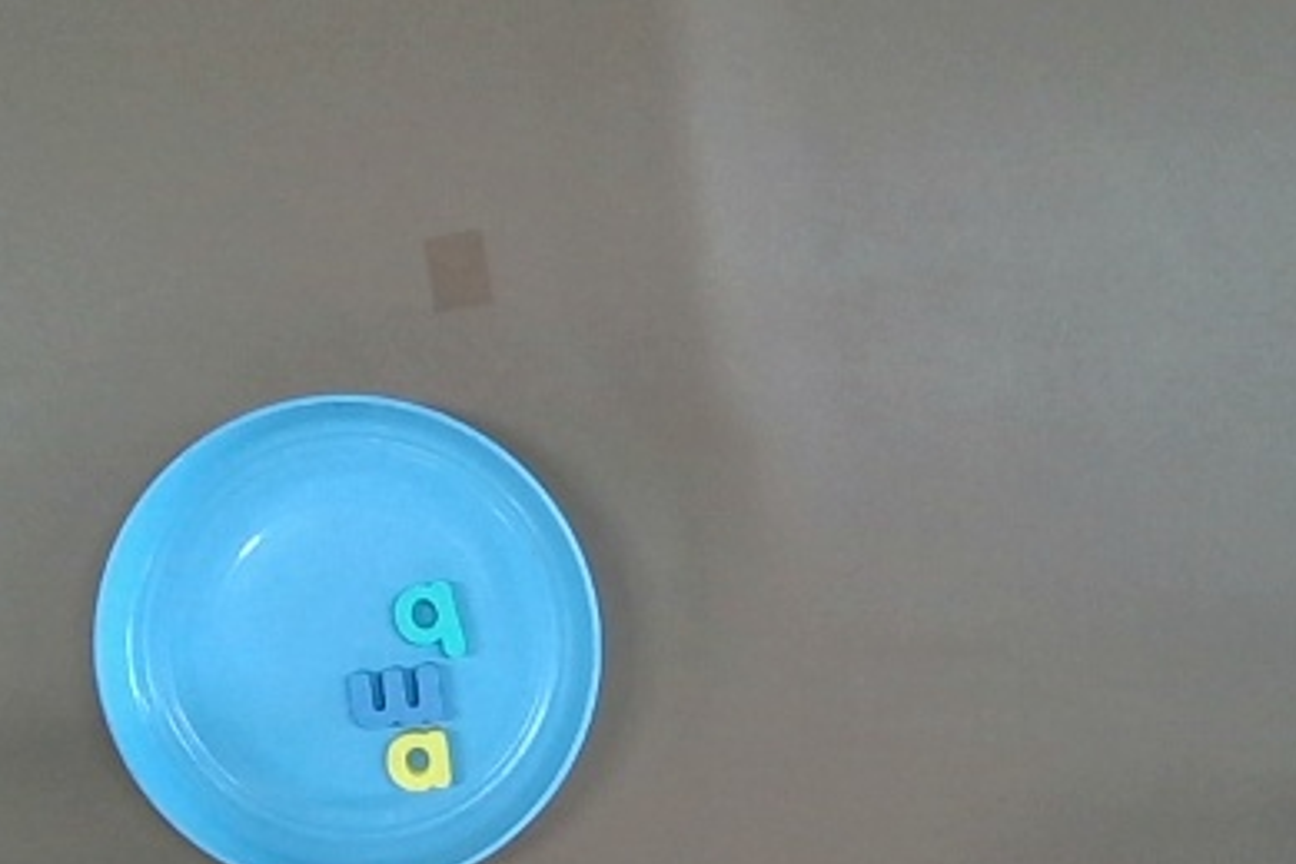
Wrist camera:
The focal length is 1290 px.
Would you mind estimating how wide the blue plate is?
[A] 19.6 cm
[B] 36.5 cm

A

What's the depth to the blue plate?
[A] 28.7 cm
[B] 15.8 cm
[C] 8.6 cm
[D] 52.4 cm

D

